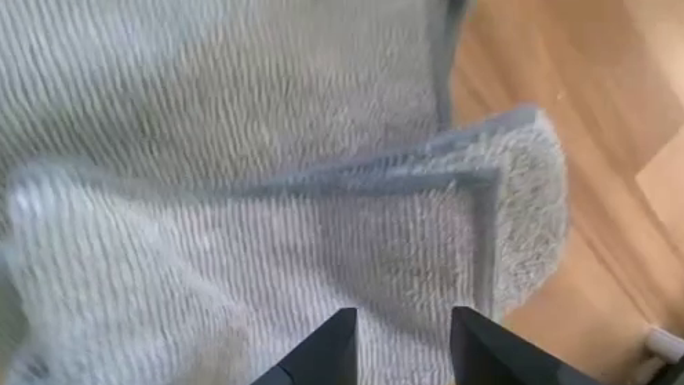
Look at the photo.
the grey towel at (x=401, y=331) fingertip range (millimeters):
38
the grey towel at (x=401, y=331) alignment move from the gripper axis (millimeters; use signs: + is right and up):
[1, -20]
